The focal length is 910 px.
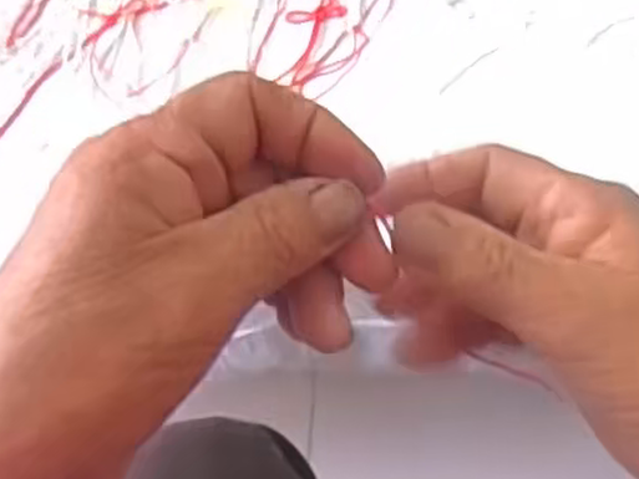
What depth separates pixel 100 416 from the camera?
0.205 m

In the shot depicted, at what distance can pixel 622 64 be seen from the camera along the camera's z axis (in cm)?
61.7

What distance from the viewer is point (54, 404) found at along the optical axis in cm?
20.0

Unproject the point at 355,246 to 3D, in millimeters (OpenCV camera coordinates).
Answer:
(10, 2, 246)

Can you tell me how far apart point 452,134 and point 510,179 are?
339 millimetres

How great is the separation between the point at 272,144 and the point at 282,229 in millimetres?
28

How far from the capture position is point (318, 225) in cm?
23.3

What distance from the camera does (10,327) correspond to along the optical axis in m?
0.203

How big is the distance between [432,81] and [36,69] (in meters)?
0.304

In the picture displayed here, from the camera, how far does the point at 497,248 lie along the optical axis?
0.791 ft

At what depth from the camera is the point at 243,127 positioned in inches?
9.28

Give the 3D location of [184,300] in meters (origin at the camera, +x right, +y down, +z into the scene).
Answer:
(-0.029, 0.013, 0.208)

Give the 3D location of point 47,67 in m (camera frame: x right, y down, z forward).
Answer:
(-0.201, -0.131, 0.713)

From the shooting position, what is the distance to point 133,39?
2.333ft

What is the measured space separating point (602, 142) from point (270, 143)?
397 millimetres

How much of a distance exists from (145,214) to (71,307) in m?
0.027

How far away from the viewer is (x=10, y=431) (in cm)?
19.9
